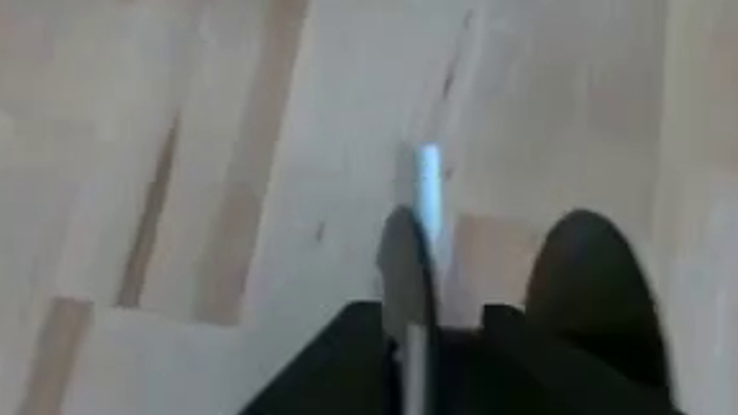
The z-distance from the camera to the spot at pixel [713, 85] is 19.5 centimetres.
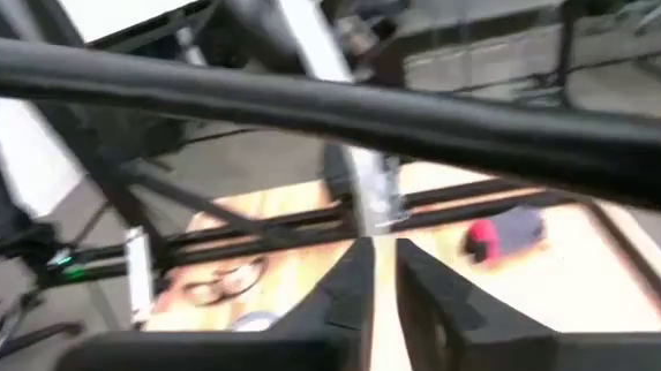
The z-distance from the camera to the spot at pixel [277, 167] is 233.6 centimetres.
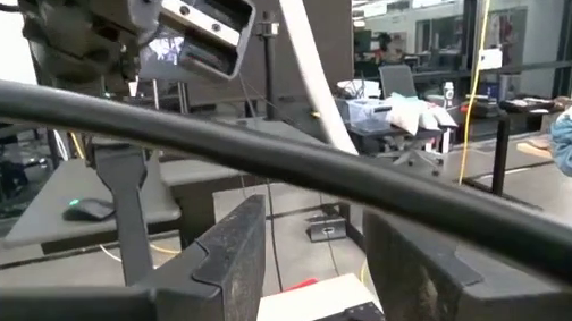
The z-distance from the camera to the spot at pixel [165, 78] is 112.0 centimetres.
